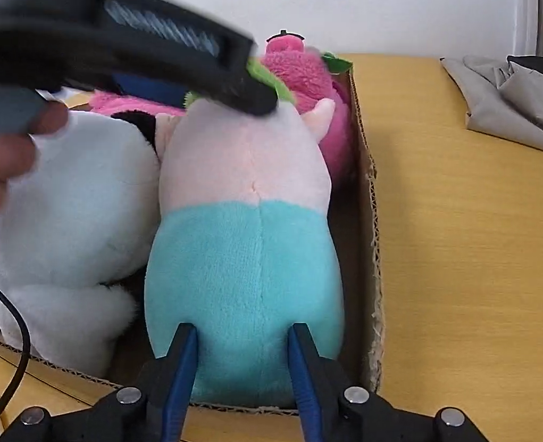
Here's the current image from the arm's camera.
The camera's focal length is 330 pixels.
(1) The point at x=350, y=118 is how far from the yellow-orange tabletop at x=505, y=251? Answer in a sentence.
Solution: As the crow flies, the yellow-orange tabletop at x=505, y=251 to the point at x=350, y=118 is 17.0 cm.
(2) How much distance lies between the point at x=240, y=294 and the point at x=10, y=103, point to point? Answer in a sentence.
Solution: From the point at x=240, y=294 to the point at x=10, y=103 it is 11.7 cm.
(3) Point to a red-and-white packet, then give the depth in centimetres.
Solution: The camera can't see the red-and-white packet from here.
